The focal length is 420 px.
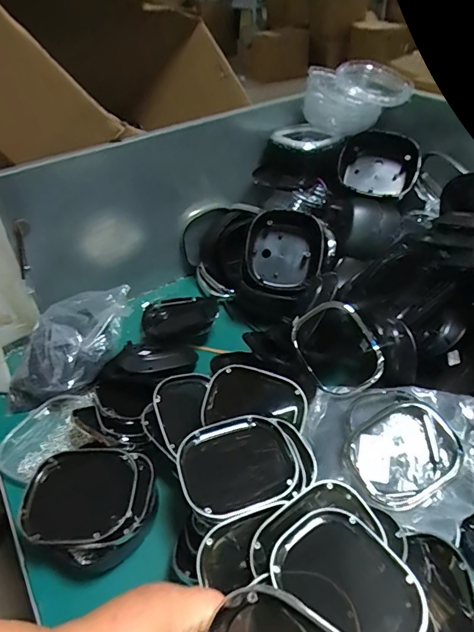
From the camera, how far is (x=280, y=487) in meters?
0.508

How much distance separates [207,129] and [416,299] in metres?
0.476

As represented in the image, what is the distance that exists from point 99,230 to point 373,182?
566 mm

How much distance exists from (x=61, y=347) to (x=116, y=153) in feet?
1.097

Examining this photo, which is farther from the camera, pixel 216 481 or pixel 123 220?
pixel 123 220

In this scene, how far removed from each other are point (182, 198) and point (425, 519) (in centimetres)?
70.4

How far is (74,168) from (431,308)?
23.53 inches

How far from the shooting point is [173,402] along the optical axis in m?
0.643

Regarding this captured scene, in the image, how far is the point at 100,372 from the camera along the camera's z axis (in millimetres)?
721

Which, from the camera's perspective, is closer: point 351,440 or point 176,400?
point 351,440

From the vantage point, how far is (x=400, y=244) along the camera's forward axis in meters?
0.731

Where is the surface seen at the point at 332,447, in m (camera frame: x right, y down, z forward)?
(0.137, 0.189, 0.606)

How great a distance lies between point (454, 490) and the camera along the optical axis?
0.523 metres

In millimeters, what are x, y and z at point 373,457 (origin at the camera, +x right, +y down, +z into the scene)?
(184, 191, 570)

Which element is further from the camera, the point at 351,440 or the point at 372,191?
the point at 372,191

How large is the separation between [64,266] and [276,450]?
533 mm

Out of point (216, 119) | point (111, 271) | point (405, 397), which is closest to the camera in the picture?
point (405, 397)

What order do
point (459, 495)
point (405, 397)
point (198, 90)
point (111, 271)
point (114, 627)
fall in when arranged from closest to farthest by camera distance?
point (114, 627) < point (459, 495) < point (405, 397) < point (111, 271) < point (198, 90)

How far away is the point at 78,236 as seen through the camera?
80.0 cm

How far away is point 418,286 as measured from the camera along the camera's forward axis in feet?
2.221

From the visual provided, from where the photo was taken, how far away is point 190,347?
793 mm

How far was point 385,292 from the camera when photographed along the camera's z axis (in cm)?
69.8

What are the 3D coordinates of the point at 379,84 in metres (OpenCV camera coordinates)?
(0.275, -0.447, 0.813)
